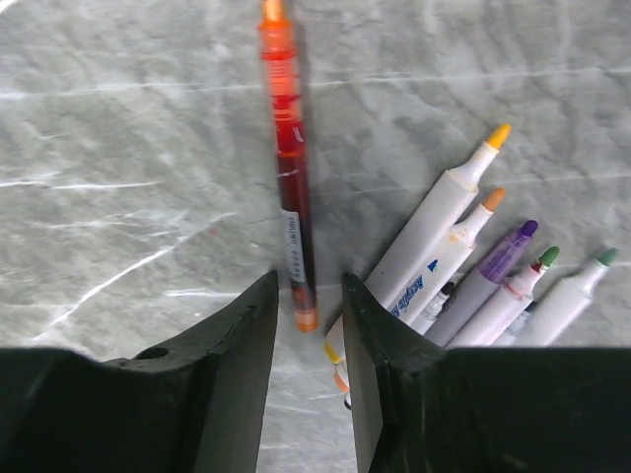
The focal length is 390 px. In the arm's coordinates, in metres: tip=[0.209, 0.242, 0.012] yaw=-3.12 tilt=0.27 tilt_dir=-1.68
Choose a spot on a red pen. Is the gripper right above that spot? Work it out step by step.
Red pen: at (279, 56)
Going straight down, the gripper lands at: (308, 282)
Error right in the picture ~ -0.005 m
Error up in the picture ~ 0.081 m
Picture right, in the arm's axes = (cos(yaw), sin(yaw)) = (cos(-3.12), sin(-3.12)) = (-1.000, -0.022)
Picture up, in the arm's axes = (-sin(yaw), cos(yaw)) = (0.022, -1.000)
Move = error right * picture right + error up * picture up = -0.005 * (-1.000, -0.022) + 0.081 * (0.022, -1.000) = (0.007, -0.081) m
New position = tip + move = (0.209, 0.242) + (0.007, -0.081) = (0.216, 0.161) m
Length of the move = sqrt(0.007**2 + (-0.081)**2) = 0.081 m
Lined up (within 0.02 m)? 0.081 >= 0.02, so no
